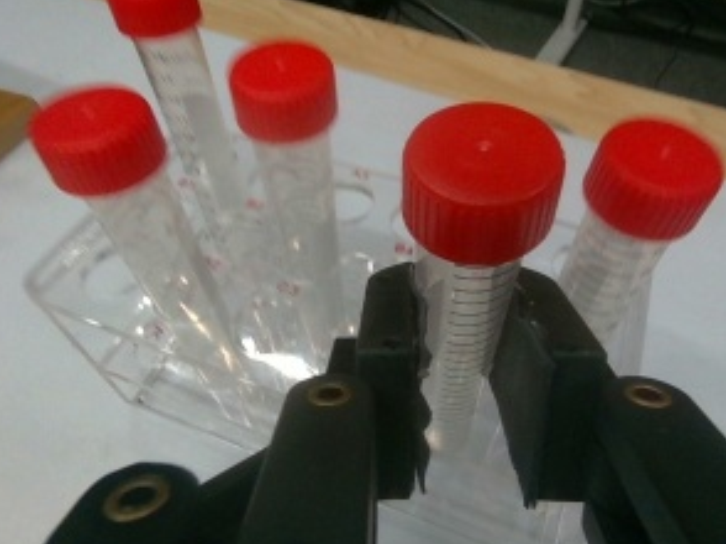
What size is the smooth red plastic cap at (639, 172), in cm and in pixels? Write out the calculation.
Real span ≈ 2.0 cm
Edges: (596, 151), (707, 206)
Span in pixels = √((707 − 596)² + (206 − 151)²) = 124 px
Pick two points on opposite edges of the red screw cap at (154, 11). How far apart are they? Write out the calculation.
Real span ≈ 2.0 cm
Edges: (112, 11), (201, 11)
Span in pixels = 201 − 112 = 89 px
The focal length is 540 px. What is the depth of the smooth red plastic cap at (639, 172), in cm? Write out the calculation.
Distance = focal length × real span / span in pixels = 540 × 2.0 / 124 = 8.7 cm
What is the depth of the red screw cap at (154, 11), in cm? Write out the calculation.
Distance = focal length × real span / span in pixels = 540 × 2.0 / 89 = 12.1 cm
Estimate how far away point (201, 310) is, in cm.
13.6
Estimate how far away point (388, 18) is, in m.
1.623
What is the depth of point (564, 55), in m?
1.450
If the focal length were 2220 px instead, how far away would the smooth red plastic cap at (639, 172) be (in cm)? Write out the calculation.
Distance = focal length × real span / span in pixels = 2220 × 2.0 / 124 = 35.8 cm
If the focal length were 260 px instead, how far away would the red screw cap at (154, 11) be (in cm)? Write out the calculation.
Distance = focal length × real span / span in pixels = 260 × 2.0 / 89 = 5.8 cm
